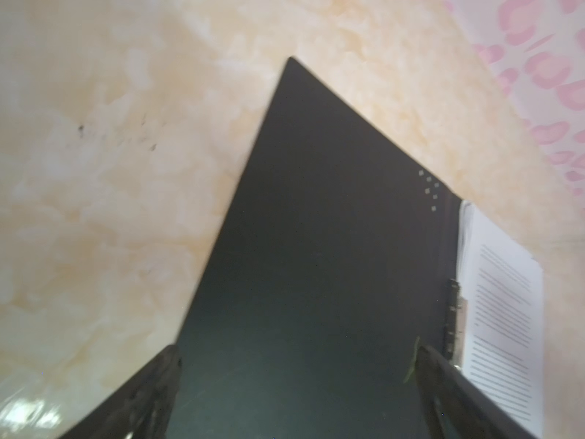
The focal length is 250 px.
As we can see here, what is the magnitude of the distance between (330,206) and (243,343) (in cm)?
11.9

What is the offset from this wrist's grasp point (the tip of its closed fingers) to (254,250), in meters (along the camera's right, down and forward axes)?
(-0.027, -0.030, 0.080)

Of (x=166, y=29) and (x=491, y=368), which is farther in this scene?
(x=491, y=368)

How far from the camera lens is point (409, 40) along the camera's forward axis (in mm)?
311

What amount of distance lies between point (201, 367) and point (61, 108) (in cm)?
15.8

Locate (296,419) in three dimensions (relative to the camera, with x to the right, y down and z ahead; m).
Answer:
(0.003, 0.132, 0.173)

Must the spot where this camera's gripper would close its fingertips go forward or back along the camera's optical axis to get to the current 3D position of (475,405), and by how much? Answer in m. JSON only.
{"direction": "back", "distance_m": 0.031}

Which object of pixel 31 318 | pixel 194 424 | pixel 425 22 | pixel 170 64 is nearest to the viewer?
pixel 31 318

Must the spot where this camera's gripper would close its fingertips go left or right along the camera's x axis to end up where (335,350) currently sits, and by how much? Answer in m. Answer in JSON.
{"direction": "right", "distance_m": 0.033}

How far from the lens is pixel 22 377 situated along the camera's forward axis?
11.5 centimetres

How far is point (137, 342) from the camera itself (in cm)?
13.7

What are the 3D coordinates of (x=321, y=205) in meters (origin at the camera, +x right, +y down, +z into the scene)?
(0.025, -0.011, 0.207)

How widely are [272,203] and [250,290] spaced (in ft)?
0.197

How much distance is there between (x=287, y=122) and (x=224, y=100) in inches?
2.01

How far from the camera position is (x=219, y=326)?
15.6 cm

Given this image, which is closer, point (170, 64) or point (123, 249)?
point (123, 249)

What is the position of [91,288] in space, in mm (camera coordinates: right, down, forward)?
(-106, 34, 131)

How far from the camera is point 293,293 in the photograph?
7.24 inches

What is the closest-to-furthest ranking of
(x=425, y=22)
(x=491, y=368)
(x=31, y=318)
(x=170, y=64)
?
(x=31, y=318) → (x=170, y=64) → (x=491, y=368) → (x=425, y=22)

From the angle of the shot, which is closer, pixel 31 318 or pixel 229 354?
pixel 31 318

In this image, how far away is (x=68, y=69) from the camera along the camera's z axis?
5.49 inches

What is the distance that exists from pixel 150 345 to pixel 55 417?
0.149ft

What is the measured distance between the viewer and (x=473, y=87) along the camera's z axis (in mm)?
382

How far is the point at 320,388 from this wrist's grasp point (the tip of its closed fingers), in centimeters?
11.5

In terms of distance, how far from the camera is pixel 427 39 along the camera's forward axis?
33.4cm

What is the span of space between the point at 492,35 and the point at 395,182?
1.237 ft

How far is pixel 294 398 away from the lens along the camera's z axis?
0.174m
